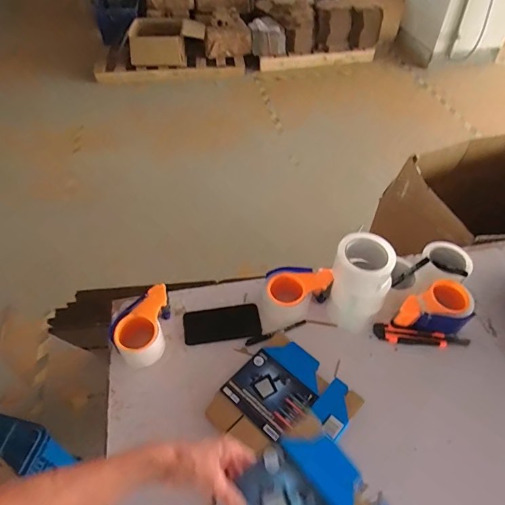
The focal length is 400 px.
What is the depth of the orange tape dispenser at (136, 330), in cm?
78.5
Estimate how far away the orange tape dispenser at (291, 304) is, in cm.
84.9
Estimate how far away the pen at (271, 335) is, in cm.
82.4
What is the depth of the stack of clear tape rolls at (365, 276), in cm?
78.8
